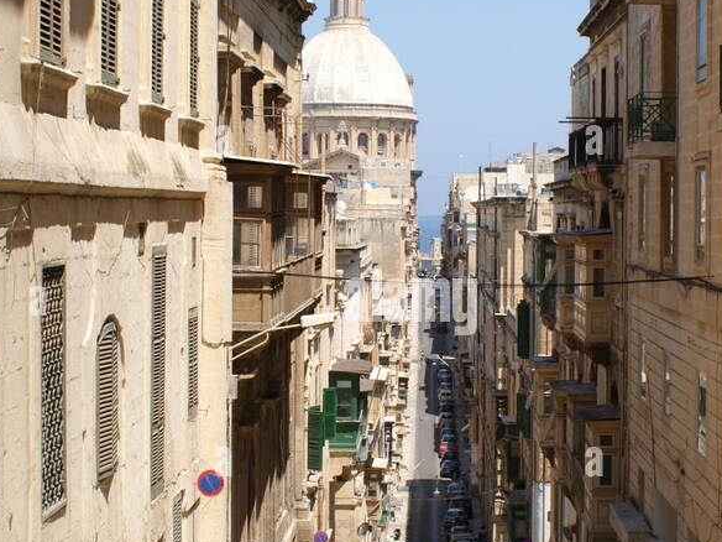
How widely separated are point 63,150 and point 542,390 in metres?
34.3

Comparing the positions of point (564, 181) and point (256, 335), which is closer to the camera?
point (256, 335)

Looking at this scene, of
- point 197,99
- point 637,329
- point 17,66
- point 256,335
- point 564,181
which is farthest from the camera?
point 564,181

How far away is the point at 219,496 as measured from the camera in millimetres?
21728

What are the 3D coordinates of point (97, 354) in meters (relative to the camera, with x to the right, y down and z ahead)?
(-2.43, 0.77, 14.67)

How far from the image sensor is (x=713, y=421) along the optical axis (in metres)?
21.1

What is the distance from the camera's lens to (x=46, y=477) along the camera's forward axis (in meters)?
12.9

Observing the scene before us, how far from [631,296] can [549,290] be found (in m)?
15.8

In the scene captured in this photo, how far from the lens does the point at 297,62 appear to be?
134 feet

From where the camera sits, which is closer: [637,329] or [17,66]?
[17,66]

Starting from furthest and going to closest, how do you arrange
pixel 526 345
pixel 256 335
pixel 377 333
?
pixel 377 333, pixel 526 345, pixel 256 335

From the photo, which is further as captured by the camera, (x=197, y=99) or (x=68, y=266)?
(x=197, y=99)

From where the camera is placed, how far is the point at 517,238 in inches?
2855

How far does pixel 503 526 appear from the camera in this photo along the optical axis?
212 ft

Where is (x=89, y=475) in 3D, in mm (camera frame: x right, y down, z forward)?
(-2441, 1843, 14291)

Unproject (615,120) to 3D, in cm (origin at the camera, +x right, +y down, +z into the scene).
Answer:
(522, -308, 3267)

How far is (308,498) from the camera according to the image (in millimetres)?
41233

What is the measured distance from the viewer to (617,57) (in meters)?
33.2

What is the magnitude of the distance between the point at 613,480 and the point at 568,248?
9.41m

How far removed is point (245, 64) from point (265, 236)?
3.19 metres

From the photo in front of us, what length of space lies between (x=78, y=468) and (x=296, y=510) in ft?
85.3

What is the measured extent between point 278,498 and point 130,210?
66.9 ft

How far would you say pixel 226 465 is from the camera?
22061 mm
